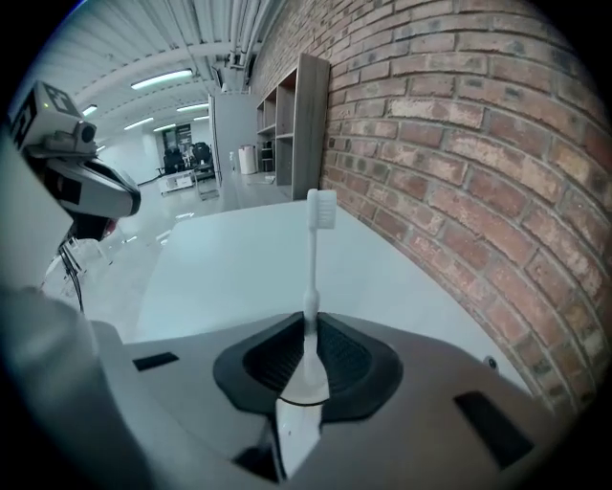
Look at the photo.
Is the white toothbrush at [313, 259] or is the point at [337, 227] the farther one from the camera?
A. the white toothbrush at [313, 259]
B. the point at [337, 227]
B
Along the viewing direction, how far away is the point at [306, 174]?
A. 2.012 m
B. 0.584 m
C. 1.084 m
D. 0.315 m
B
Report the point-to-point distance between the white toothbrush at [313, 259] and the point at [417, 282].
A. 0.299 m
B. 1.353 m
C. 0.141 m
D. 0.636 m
A
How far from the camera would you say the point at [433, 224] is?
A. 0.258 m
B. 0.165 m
A
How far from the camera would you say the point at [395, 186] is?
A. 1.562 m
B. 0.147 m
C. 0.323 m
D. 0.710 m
C
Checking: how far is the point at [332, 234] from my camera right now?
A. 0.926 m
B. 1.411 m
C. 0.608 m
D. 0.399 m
D
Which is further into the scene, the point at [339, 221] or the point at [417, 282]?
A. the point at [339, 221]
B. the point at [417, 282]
A
